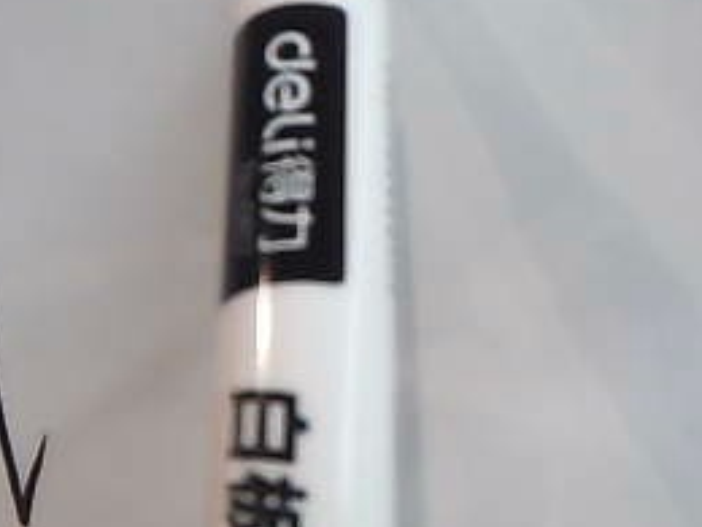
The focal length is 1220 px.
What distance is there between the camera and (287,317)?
94mm

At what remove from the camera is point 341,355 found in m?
0.094

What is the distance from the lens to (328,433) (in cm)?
9.1

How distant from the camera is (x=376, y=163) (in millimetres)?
102

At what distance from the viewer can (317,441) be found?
0.091 meters

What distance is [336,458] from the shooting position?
0.297 feet

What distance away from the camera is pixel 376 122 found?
10.4 cm
